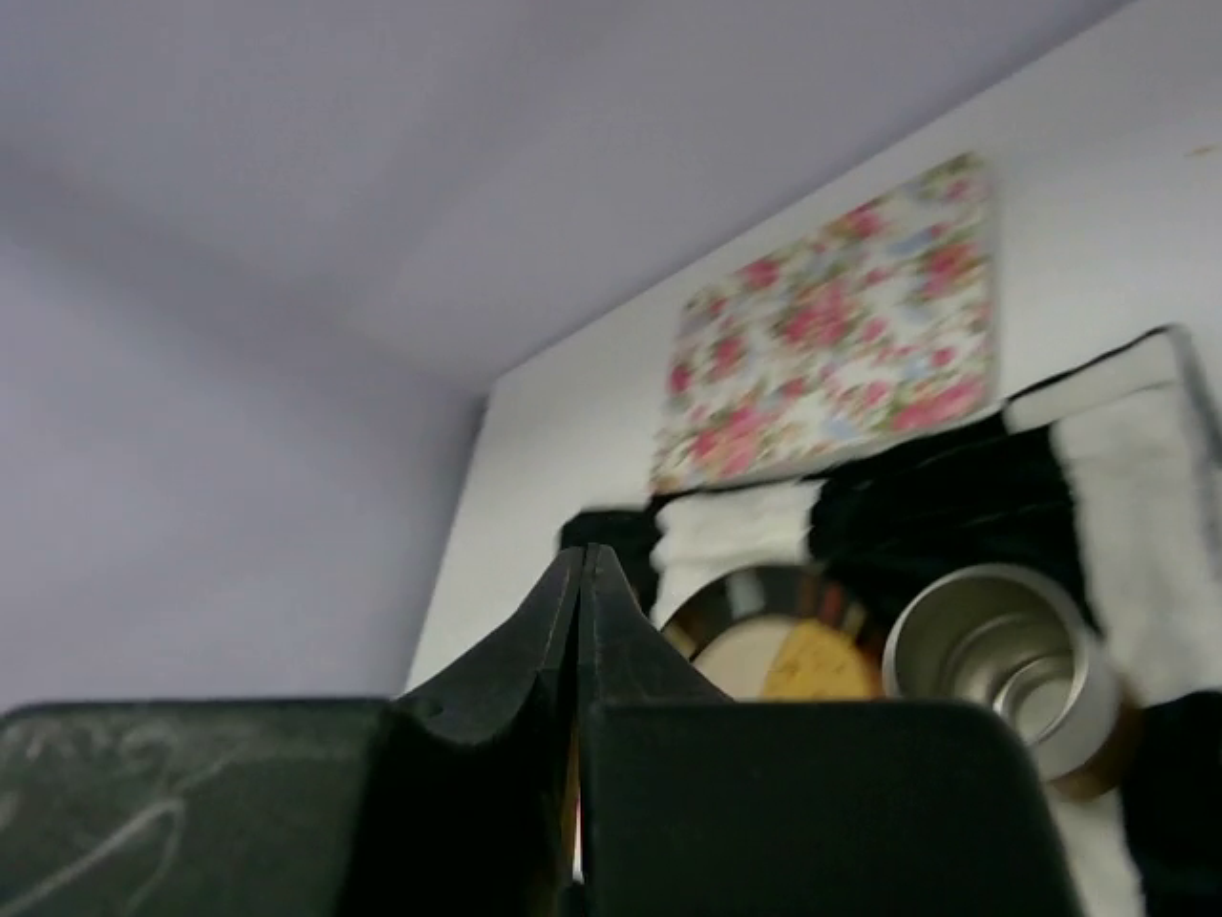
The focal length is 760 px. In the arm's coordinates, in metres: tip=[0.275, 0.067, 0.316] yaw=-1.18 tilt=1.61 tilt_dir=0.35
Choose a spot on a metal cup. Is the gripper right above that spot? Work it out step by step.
Metal cup: at (995, 635)
Spot straight below the gripper: (1149, 840)
Error right in the picture ~ -0.015 m
Error up in the picture ~ 0.083 m
Picture right, in the arm's axes = (cos(yaw), sin(yaw)) = (cos(-1.18), sin(-1.18)) = (0.381, -0.925)
Picture up, in the arm's axes = (-sin(yaw), cos(yaw)) = (0.925, 0.381)
Move = error right * picture right + error up * picture up = -0.015 * (0.381, -0.925) + 0.083 * (0.925, 0.381) = (0.071, 0.045) m
Goal = tip + move = (0.275, 0.067) + (0.071, 0.045) = (0.346, 0.112) m
Length of the move = sqrt(0.071**2 + 0.045**2) = 0.084 m
Lined up (within 0.02 m)? 0.084 >= 0.02, so no
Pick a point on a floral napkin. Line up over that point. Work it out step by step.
Floral napkin: at (850, 339)
Spot straight below the gripper: (1149, 840)
Error right in the picture ~ -0.043 m
Error up in the picture ~ 0.348 m
Picture right, in the arm's axes = (cos(yaw), sin(yaw)) = (cos(-1.18), sin(-1.18)) = (0.381, -0.925)
Picture up, in the arm's axes = (-sin(yaw), cos(yaw)) = (0.925, 0.381)
Move = error right * picture right + error up * picture up = -0.043 * (0.381, -0.925) + 0.348 * (0.925, 0.381) = (0.306, 0.172) m
Goal = tip + move = (0.275, 0.067) + (0.306, 0.172) = (0.581, 0.239) m
Length of the move = sqrt(0.306**2 + 0.172**2) = 0.351 m
Lined up before the move (within 0.02 m)? 0.351 >= 0.02, so no
